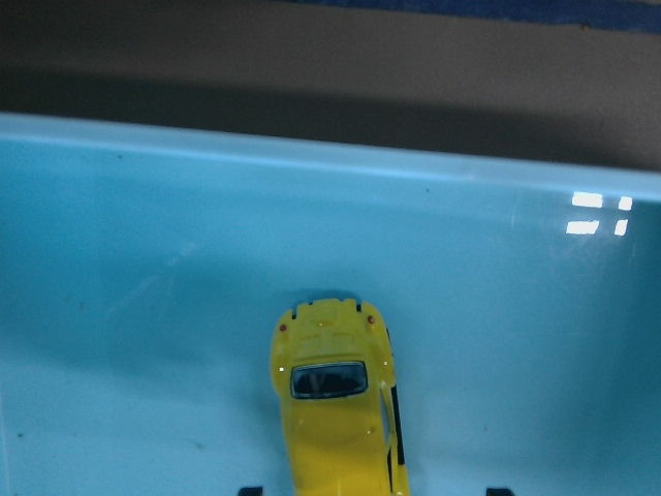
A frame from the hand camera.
[INFO] the spot at 509,214 depth value: 18 centimeters
[INFO] the spot at 351,35 depth value: 17 centimeters
[INFO] the spot at 279,428 depth value: 21 centimeters
